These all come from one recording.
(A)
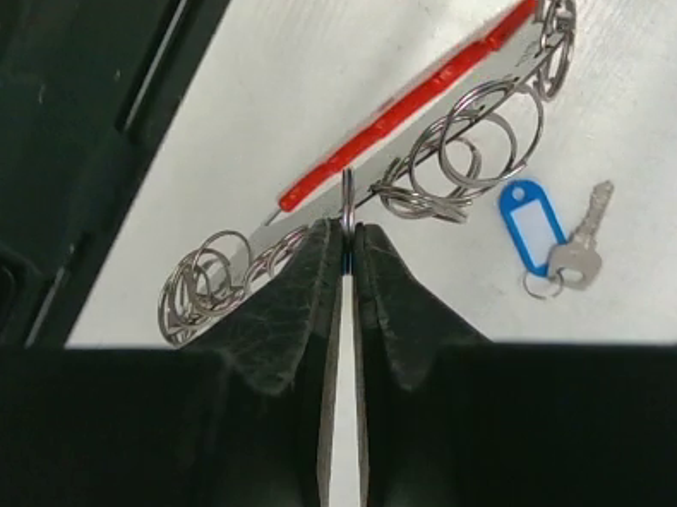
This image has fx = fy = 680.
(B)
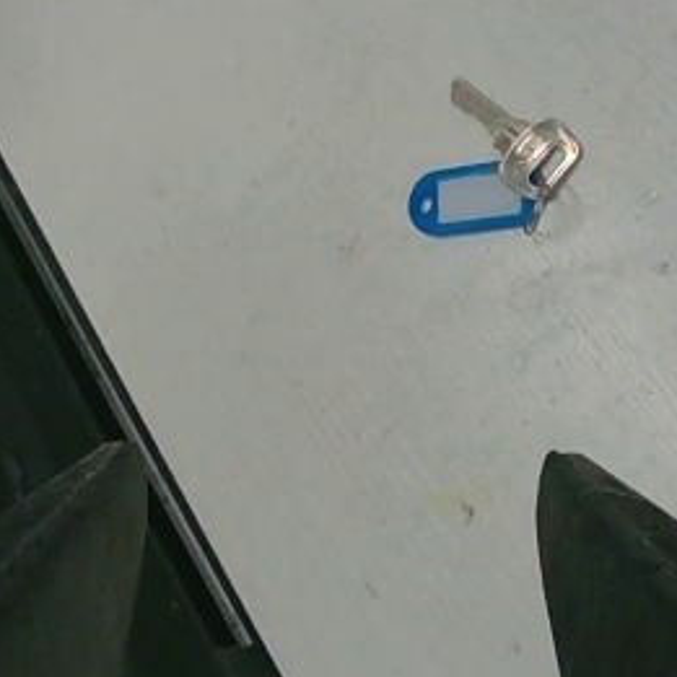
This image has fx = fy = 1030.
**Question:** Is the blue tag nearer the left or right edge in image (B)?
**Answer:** Right.

